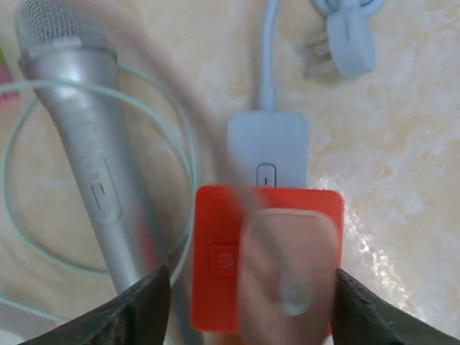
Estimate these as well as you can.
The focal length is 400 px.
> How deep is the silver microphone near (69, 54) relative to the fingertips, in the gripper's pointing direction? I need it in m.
0.111
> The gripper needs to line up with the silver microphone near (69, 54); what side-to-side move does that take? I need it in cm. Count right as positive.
-9.1
